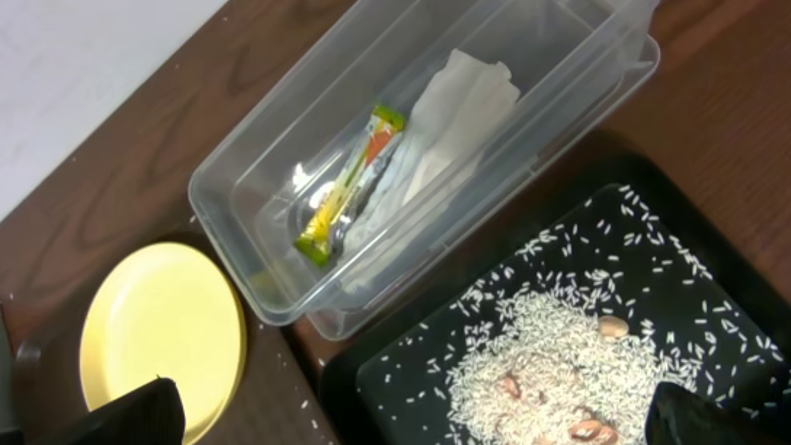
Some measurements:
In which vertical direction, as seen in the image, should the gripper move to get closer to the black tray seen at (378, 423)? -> Down
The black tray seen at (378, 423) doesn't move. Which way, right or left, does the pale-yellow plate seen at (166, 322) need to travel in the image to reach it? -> Right
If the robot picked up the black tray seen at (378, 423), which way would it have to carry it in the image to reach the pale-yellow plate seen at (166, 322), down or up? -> Up
